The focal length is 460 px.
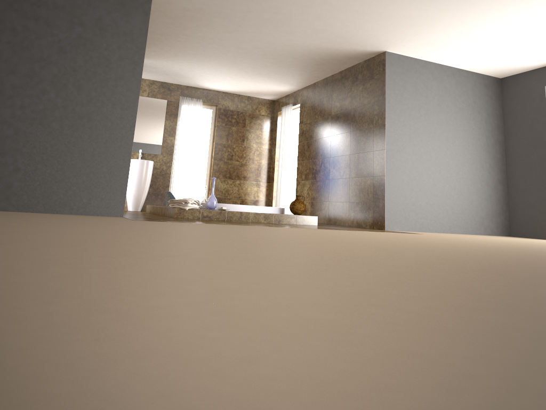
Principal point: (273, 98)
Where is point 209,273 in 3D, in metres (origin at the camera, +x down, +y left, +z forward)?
(0.44, 0.16, 1.15)

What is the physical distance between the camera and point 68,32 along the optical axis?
16.0 feet

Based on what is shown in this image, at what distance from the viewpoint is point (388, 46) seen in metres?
6.49

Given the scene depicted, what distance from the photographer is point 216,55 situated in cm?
735

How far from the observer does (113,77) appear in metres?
5.00

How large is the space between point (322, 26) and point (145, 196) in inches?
180

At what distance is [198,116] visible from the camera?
926 cm

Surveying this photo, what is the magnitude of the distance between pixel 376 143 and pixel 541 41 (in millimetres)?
2506

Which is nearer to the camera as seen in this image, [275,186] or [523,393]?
[523,393]

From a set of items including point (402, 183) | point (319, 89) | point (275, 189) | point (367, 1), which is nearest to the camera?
point (367, 1)

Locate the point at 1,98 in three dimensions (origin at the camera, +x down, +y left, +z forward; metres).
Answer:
(0.00, 2.66, 4.52)

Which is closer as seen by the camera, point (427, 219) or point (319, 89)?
point (427, 219)

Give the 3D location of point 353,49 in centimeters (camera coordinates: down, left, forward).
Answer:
(-72, -117, 668)

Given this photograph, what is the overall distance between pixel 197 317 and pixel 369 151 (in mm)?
6164

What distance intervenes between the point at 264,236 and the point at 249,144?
21.9 feet

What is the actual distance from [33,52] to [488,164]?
6399 mm

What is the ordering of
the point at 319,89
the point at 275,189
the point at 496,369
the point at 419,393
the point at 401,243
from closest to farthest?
the point at 419,393 → the point at 496,369 → the point at 401,243 → the point at 319,89 → the point at 275,189

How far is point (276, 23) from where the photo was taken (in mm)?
5925

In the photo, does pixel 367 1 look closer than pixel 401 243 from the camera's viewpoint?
No

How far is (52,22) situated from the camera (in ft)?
15.9

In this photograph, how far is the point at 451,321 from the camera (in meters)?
0.77

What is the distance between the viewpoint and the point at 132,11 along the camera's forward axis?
5225mm

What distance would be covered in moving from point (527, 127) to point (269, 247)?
20.6 ft
